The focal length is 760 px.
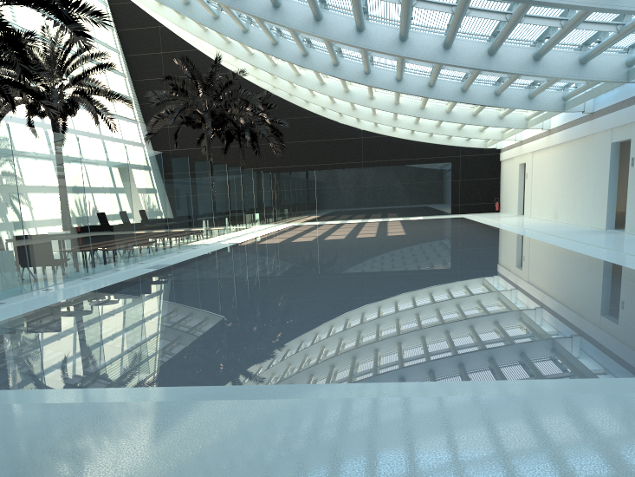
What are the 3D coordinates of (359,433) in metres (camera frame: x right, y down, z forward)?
(0.23, 1.05, 4.06)

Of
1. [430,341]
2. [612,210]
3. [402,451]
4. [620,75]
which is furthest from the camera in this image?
[612,210]

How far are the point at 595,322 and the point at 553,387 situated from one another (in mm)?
2750

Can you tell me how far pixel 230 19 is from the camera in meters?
24.3

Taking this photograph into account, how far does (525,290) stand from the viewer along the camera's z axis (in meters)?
10.1

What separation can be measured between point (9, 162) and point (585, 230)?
15.8 m

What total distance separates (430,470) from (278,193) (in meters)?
38.8

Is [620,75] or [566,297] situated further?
[620,75]

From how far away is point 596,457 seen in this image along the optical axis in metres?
3.53

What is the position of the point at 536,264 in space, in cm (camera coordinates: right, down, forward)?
(377, 47, 1343)

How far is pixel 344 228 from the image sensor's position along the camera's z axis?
33009 mm

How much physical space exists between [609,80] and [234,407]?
15112 millimetres

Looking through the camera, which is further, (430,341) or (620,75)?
(620,75)

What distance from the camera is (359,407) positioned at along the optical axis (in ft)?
15.1

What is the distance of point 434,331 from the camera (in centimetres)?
738

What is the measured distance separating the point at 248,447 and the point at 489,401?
1601mm

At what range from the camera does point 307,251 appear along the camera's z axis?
1962cm

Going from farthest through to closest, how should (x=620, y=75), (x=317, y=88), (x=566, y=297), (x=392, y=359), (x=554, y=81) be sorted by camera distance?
(x=317, y=88) → (x=554, y=81) → (x=620, y=75) → (x=566, y=297) → (x=392, y=359)

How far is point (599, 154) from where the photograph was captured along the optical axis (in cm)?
2267

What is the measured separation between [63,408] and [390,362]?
257 cm

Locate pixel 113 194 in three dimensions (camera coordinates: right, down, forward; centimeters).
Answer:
(-446, -94, 1702)

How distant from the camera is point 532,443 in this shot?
3.77 m
